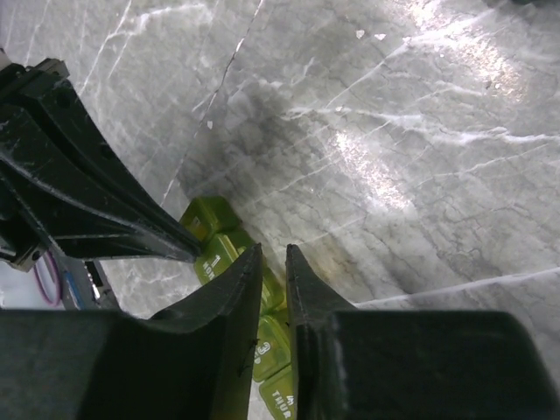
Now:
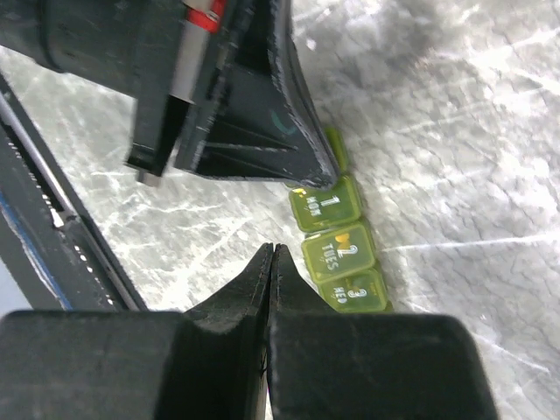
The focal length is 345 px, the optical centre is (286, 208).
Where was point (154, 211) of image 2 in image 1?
[143, 282]
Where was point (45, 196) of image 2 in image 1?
[89, 274]
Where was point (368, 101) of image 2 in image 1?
[254, 165]
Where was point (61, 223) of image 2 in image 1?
[98, 295]
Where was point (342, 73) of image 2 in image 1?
[232, 144]
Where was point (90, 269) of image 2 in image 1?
hidden
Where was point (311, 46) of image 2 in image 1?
[210, 126]
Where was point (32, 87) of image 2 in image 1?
hidden
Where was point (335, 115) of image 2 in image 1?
[235, 183]
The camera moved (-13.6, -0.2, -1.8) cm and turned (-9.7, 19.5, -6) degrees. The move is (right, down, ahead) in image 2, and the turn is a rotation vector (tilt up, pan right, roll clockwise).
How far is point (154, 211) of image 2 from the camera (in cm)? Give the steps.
Match in image 1: (143, 282)
Lens distortion: small
Corrected for the turn = (143, 282) rotated by (9.7, -19.5, 6) degrees = (-25, 207)
Shift in x = -25 - 154 = -179 px
Pixels from centre = -25 - 286 = -311 px
Depth = (focal length · move right - pixels from centre · move ahead) / shift = (345 · (-13.6) - (-311) · (-1.8)) / (-179) = (-4692 - 559.8) / (-179) = -5251.8 / (-179) = 29.3 cm
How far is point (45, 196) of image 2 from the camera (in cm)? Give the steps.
Match in image 1: (89, 274)
Lens distortion: small
Corrected for the turn = (89, 274) rotated by (9.7, -19.5, 6) degrees = (-114, 191)
Shift in x = -114 - 45 = -159 px
Pixels from centre = -114 - 286 = -400 px
Depth = (focal length · move right - pixels from centre · move ahead) / shift = (345 · (-13.6) - (-400) · (-1.8)) / (-159) = (-4692 - 720) / (-159) = -5412 / (-159) = 34.0 cm
